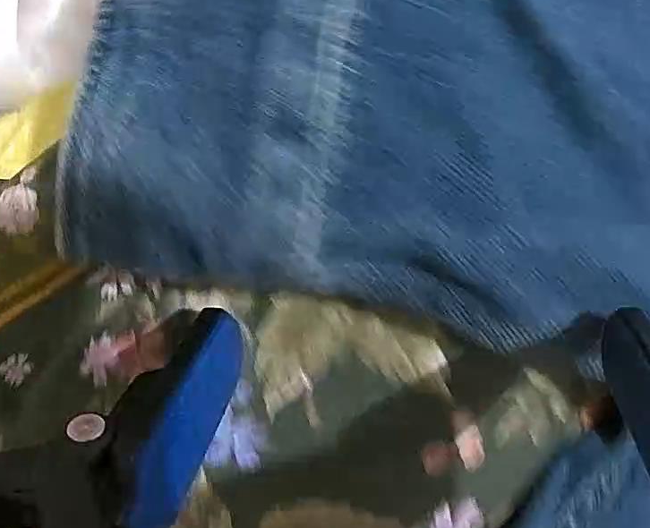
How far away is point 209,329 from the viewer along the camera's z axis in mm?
99

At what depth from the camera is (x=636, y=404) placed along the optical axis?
8.6 centimetres

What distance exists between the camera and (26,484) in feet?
0.219

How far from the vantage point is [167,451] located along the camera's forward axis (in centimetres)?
7.8

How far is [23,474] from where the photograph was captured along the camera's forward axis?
68 mm

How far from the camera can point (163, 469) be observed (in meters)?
0.076

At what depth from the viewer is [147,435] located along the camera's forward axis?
74mm

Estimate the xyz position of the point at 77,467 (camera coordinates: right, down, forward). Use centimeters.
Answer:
(-3.5, 2.9, 6.8)

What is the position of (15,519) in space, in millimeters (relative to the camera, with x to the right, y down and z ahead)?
(-47, 39, 66)

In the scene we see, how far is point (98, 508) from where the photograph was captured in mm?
62

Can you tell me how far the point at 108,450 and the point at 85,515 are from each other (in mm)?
13

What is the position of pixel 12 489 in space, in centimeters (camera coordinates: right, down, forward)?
(-4.6, 3.4, 6.5)

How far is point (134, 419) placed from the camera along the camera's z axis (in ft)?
0.255
